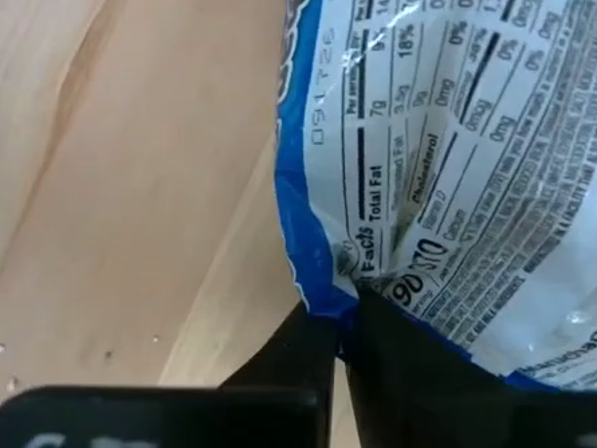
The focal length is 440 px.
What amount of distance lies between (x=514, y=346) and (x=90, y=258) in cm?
10.1

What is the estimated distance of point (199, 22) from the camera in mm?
97

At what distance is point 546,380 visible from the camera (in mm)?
101

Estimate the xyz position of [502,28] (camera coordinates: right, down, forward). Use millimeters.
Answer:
(43, -42, 92)

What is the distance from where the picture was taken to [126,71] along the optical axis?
0.097 meters

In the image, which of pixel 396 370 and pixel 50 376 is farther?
pixel 50 376

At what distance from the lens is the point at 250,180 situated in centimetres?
10.0

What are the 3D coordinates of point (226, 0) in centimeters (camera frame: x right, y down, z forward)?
(-1.6, -5.0, 9.6)

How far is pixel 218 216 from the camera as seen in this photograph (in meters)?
0.101

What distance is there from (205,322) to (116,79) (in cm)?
6.0

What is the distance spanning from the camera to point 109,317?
0.336ft

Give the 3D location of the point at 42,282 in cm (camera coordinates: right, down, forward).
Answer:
(-6.0, 1.4, 10.1)

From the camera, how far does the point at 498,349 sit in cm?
10.0

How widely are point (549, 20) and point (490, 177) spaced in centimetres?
3.6

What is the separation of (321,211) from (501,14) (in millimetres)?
57

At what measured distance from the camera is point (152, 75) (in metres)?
0.098

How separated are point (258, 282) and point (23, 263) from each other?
5.5 cm

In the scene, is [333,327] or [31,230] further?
[31,230]

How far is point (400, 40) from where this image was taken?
9.1cm

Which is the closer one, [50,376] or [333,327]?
[333,327]

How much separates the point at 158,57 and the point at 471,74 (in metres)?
0.069
